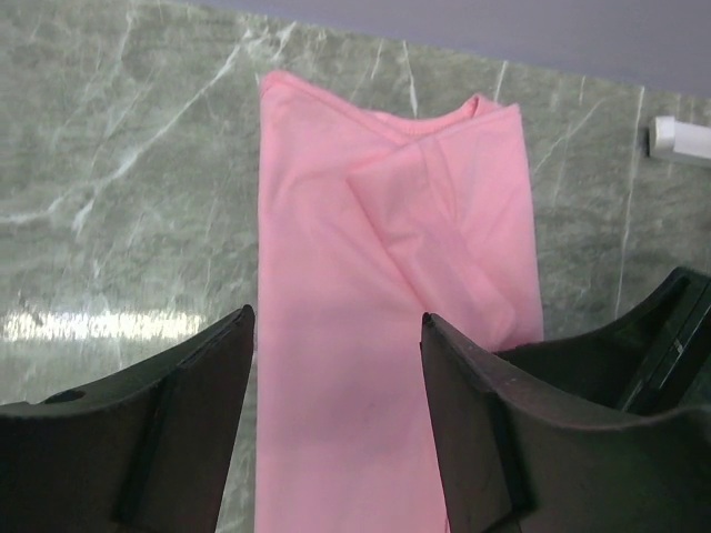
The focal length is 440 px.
(1) If I'm looking through this camera, how far away is the spot at pixel (481,207)?
Solution: About 0.321 m from the camera.
(2) Could you work out the distance between the spot at pixel (532,152) and the spot at pixel (673,174)?
Solution: Around 0.156 m.
(3) What depth would a depth sensor at the camera report for the spot at pixel (380,241)?
Solution: Around 0.305 m.
(4) I want to know how far the spot at pixel (532,152) is from the camera.
Solution: 0.357 m or so.
(5) Is it the case that the spot at pixel (673,174) is closer to the camera than the spot at pixel (517,22)? (yes/no)
Solution: no
(6) Give me the range from the camera to the spot at pixel (362,218).
Solution: It's roughly 0.302 m from the lens.
(7) Guess how far the spot at pixel (492,474) is from the lens.
Solution: Around 0.075 m.
